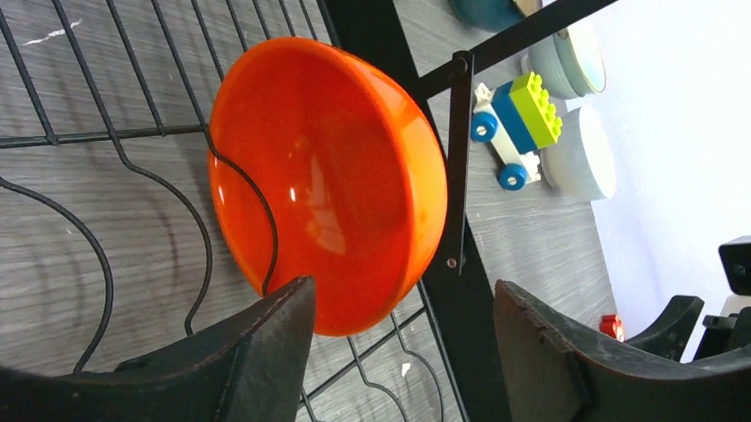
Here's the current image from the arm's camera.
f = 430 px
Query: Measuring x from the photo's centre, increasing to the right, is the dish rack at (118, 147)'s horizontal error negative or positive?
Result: negative
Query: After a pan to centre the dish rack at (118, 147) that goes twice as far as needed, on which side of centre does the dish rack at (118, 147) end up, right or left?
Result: right
